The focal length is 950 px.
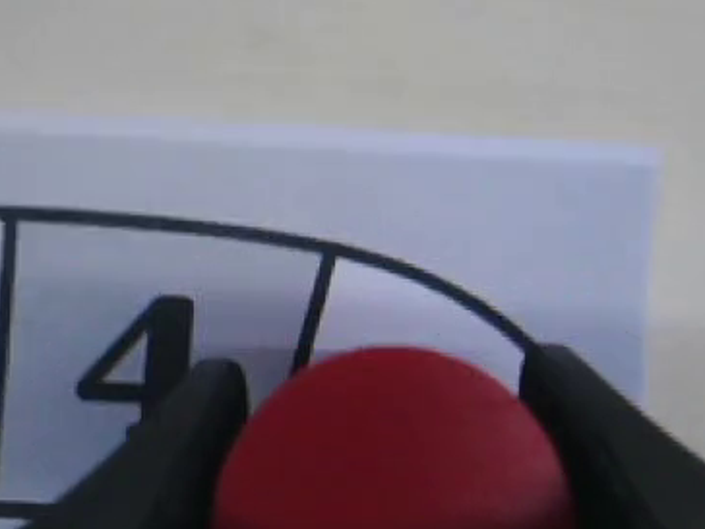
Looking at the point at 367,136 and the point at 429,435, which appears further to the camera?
the point at 367,136

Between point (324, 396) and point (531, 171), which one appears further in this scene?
point (531, 171)

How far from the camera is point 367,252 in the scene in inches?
6.10

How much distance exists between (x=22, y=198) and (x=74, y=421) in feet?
0.120

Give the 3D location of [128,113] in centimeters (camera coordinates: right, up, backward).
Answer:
(-3.7, 2.5, -15.7)

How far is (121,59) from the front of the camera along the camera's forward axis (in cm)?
15.8

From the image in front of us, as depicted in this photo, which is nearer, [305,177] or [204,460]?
[204,460]

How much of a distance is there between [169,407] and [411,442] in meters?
0.027

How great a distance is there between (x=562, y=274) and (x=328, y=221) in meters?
0.039

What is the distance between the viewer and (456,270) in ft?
0.510

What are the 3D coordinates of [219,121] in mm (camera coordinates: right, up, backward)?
(-22, 24, -157)

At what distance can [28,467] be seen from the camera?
0.485ft

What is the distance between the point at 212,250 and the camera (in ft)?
0.505

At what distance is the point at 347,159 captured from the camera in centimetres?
15.7

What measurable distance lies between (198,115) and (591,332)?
0.240 feet

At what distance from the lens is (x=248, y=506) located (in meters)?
0.090

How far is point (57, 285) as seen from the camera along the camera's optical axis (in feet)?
0.499

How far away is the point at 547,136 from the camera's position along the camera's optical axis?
0.524 feet

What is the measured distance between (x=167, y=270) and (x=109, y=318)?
0.012 m

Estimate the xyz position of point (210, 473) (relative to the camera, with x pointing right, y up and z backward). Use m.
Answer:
(-0.014, -0.020, -0.095)

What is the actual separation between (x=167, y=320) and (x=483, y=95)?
0.064 m
